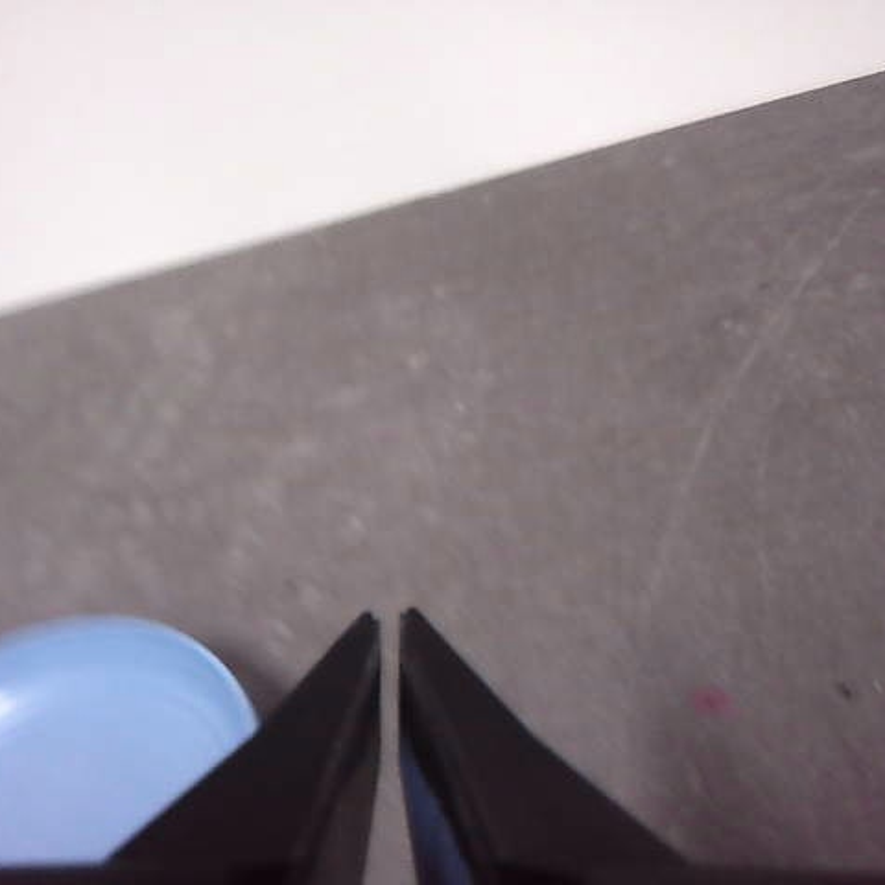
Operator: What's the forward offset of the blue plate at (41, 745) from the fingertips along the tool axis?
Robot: Roughly 14.7 centimeters
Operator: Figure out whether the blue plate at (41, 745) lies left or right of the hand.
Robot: Left
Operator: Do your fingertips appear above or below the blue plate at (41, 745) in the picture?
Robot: Above
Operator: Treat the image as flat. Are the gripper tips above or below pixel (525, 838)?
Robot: Above
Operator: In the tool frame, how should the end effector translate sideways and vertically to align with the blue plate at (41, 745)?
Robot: 13.0 centimeters to the left, 14.9 centimeters down
